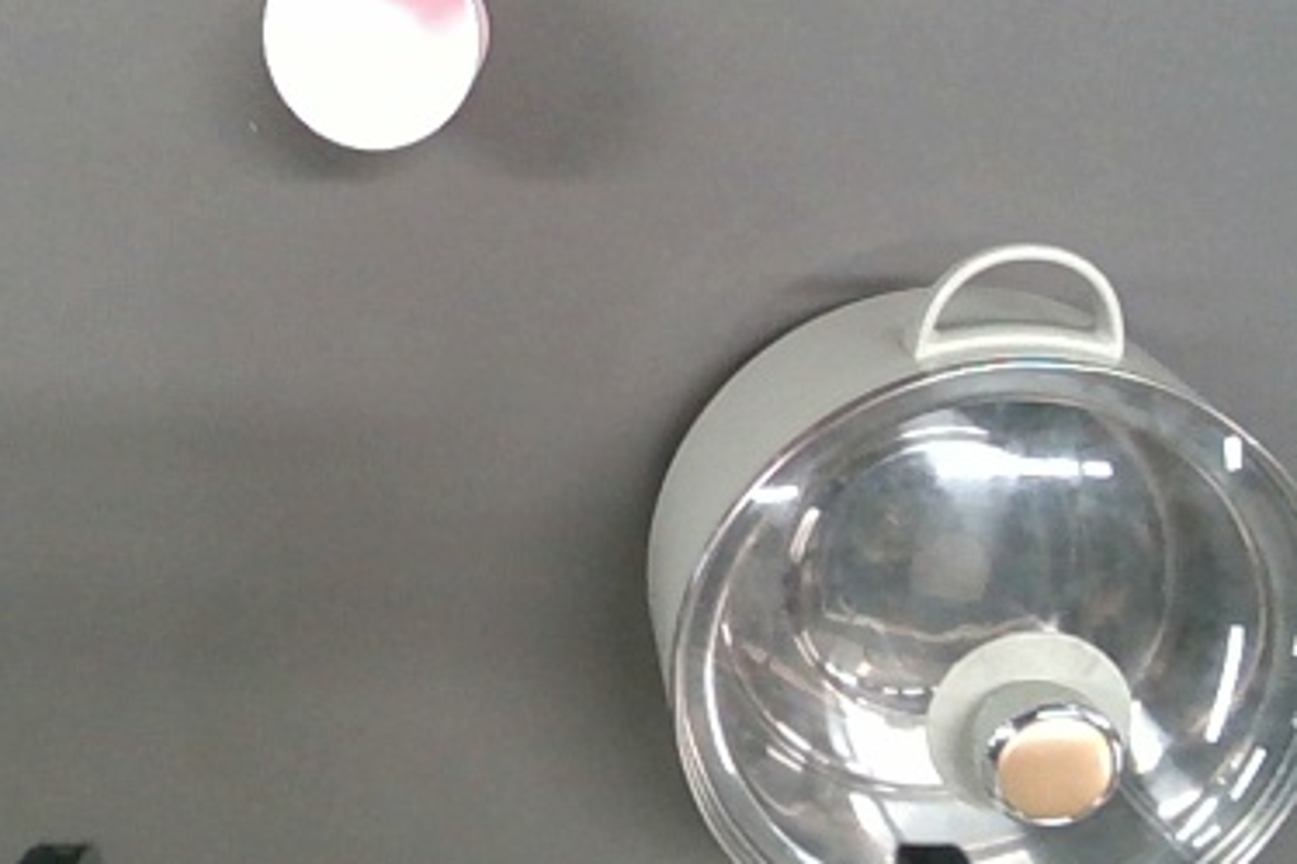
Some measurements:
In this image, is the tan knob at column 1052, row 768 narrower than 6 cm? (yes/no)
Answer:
yes
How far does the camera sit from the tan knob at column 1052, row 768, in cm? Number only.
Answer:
42.3
